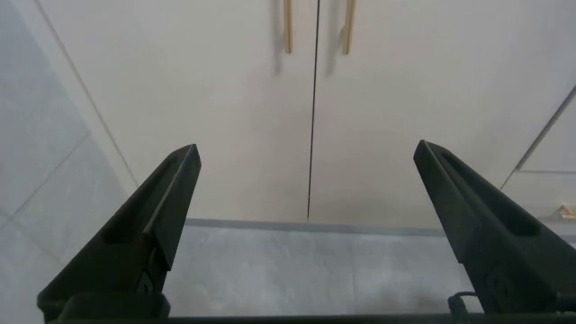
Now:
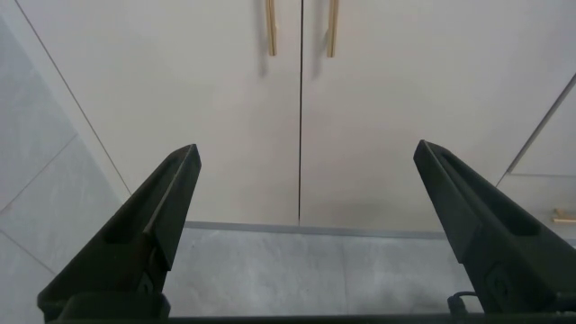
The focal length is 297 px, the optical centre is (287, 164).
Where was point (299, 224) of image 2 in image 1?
[307, 222]
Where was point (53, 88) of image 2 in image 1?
[68, 86]
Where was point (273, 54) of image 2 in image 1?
[289, 52]
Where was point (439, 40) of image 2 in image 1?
[452, 38]
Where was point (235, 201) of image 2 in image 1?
[245, 198]
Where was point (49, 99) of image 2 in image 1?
[63, 97]
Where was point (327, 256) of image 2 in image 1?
[334, 254]
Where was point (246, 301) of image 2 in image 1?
[254, 299]
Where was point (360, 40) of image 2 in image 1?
[374, 38]
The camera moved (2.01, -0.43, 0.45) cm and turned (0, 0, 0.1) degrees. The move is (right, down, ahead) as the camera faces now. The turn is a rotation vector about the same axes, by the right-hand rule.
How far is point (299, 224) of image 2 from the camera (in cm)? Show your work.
Match in image 1: (307, 222)
Lens distortion: small
With the camera's turn undone = (307, 222) rotated by (0, 0, -0.1) degrees = (307, 222)
Shift in x = 307 - 299 = 8 px, too small to triangulate
Estimated depth ≈ 69.0 cm
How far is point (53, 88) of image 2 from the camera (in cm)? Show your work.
Match in image 1: (68, 86)
Lens distortion: small
With the camera's turn undone = (68, 86) rotated by (0, 0, -0.1) degrees = (68, 86)
Shift in x = 68 - 53 = 15 px
Pixels from centre = 68 - 287 = -219 px
Depth = (focal length × move right - pixels from centre × move ahead) / shift = (297 × 2.01 - (-219) × 0.45) / 15 = (596.97 - (-98.55)) / 15 = 695.52 / 15 = 46.4 cm
